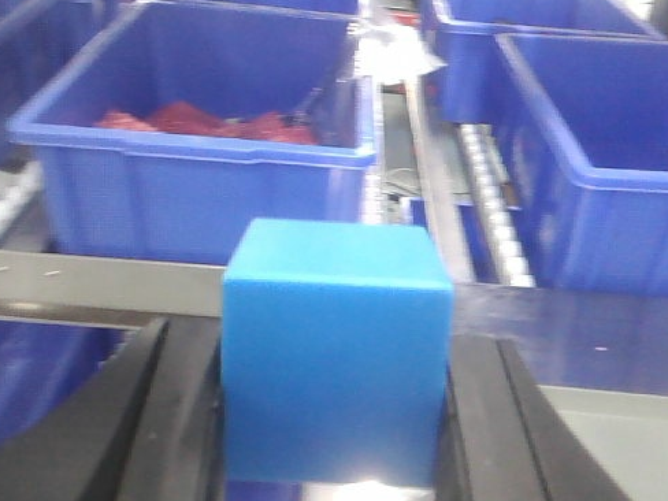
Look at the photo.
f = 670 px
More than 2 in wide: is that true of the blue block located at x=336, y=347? nope
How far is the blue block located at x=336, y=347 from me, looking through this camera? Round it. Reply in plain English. The blue block located at x=336, y=347 sits 4 in from the camera.
